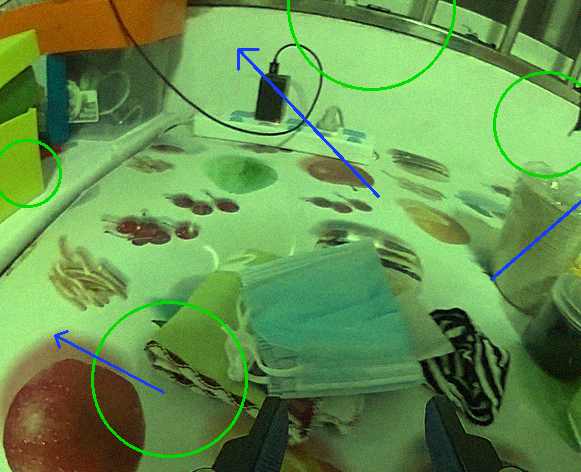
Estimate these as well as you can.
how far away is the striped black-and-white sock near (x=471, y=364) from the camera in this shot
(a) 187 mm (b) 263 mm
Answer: a
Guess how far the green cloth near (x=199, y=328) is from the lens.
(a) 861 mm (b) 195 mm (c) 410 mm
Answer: b
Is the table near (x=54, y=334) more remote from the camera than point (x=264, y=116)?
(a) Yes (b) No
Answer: b
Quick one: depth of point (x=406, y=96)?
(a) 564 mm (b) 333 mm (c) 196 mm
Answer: a
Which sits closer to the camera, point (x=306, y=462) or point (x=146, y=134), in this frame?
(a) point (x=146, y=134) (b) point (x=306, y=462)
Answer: b
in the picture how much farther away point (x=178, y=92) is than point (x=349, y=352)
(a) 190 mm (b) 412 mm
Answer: b
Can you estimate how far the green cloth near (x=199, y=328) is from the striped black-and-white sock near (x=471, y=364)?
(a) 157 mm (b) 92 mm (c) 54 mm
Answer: a
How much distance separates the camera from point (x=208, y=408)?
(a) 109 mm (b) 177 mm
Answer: b
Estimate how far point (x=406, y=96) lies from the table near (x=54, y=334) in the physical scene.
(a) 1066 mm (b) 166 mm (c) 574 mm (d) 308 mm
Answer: c
